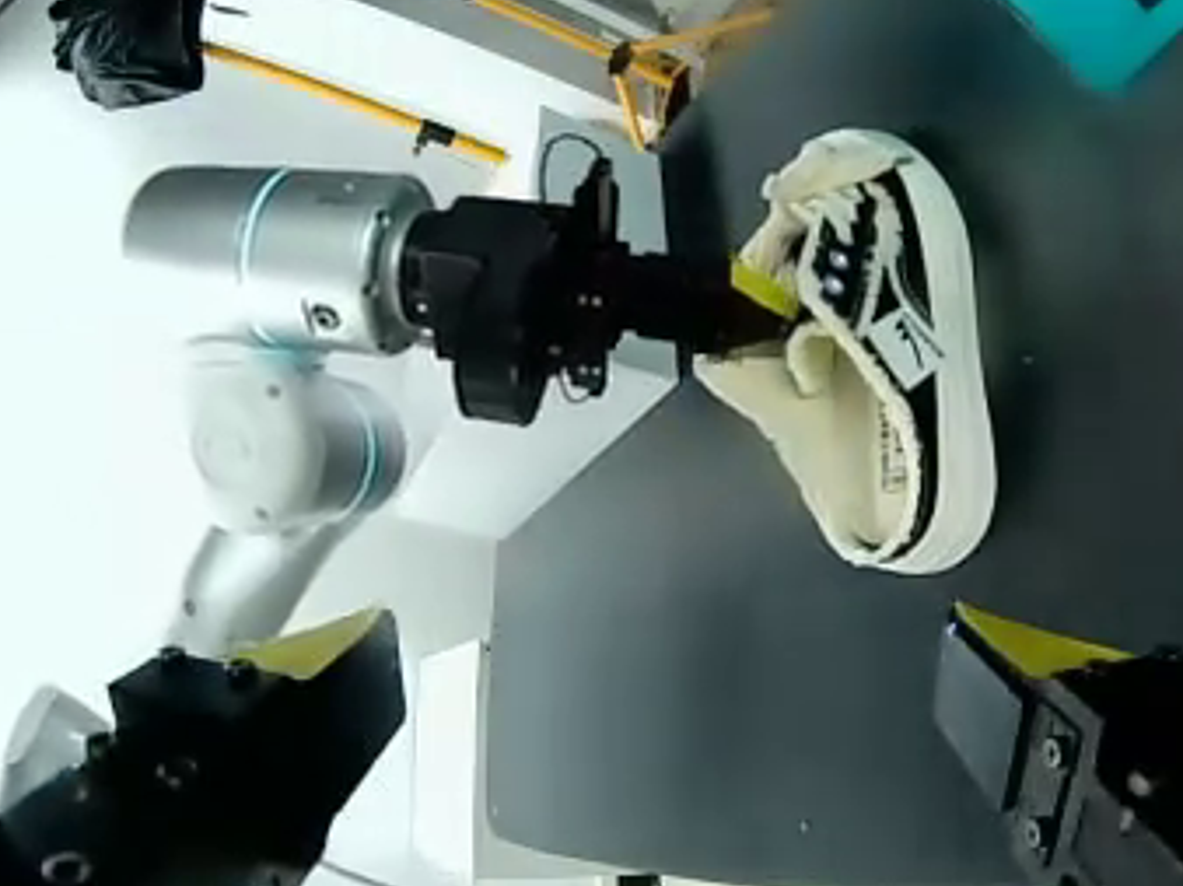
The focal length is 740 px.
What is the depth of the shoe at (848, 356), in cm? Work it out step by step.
True size: about 14.0 cm
Endpoints: (698, 373), (976, 342)
Size in pixels = sqrt((976 - 698)^2 + (373 - 342)^2) = 280 px
Distance = focal length * true size / size in pixels = 740 * 14.0 / 280 = 37.0 cm
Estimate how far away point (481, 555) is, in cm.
169.5
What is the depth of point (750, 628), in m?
0.430
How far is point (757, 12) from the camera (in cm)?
217.3
